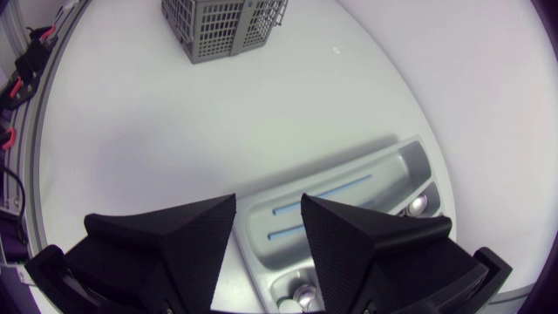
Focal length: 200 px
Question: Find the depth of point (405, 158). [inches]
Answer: About 13.0 in.

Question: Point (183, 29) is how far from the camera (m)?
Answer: About 0.237 m.

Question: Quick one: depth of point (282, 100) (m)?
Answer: About 0.296 m.

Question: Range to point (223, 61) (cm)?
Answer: About 29.2 cm.

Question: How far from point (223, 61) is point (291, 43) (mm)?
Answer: About 161 mm.

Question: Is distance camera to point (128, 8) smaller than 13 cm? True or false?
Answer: False.

